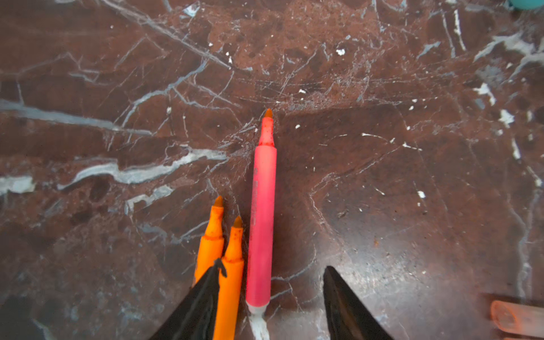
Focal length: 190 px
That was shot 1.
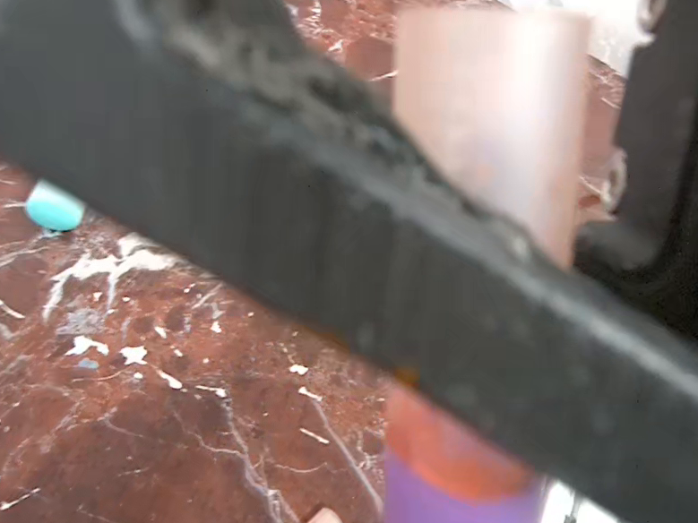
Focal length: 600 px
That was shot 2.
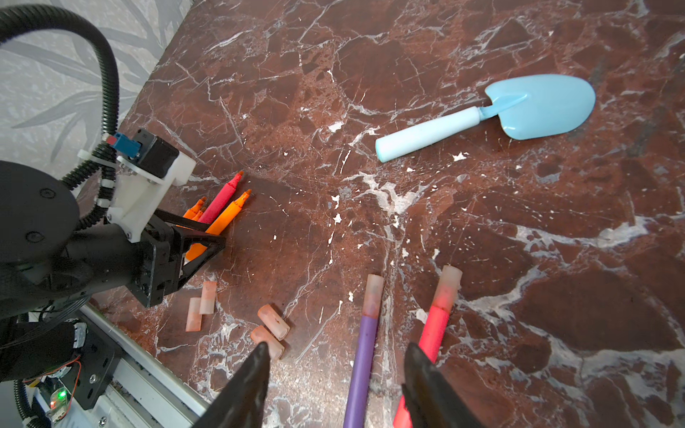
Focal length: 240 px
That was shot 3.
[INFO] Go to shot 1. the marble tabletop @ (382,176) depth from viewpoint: 13.6 cm
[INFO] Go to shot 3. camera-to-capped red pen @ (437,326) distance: 19.8 cm
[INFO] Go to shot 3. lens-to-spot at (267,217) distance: 31.4 cm
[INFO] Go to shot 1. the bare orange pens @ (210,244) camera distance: 12.2 cm
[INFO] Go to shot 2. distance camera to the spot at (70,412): 30.9 cm
